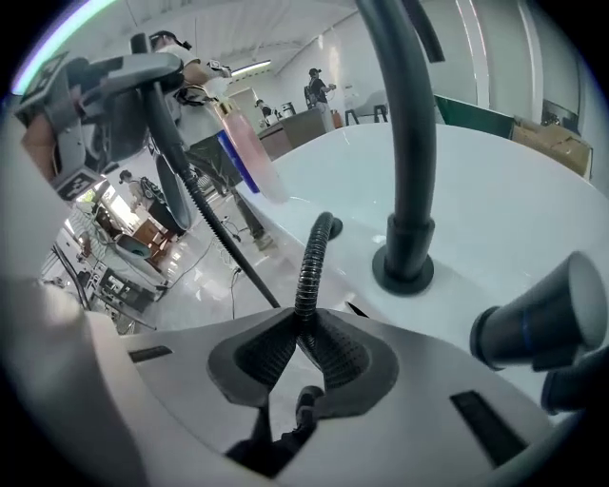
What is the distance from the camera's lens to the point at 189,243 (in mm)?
2090

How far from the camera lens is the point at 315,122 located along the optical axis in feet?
4.092

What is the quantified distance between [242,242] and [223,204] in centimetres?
179.3

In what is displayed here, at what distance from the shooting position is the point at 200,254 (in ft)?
5.374

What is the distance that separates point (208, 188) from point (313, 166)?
17.358 ft

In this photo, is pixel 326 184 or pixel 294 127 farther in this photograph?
pixel 294 127

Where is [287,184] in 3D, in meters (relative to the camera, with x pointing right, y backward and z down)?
(-0.084, -0.684, -0.274)

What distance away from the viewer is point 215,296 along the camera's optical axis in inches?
41.28

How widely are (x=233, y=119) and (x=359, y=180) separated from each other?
76.8 centimetres

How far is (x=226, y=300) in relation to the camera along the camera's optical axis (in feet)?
3.215

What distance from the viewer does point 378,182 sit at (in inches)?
28.71

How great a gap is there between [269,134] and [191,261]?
1.840 metres

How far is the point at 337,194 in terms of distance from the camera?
0.795 metres

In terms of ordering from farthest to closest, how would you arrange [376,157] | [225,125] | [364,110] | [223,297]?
[364,110], [223,297], [376,157], [225,125]

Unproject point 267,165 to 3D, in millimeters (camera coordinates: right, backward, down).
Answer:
(-72, -260, -145)

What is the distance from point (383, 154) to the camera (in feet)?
2.029

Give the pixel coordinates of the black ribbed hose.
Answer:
(307, 277)

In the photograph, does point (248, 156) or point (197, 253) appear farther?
point (197, 253)
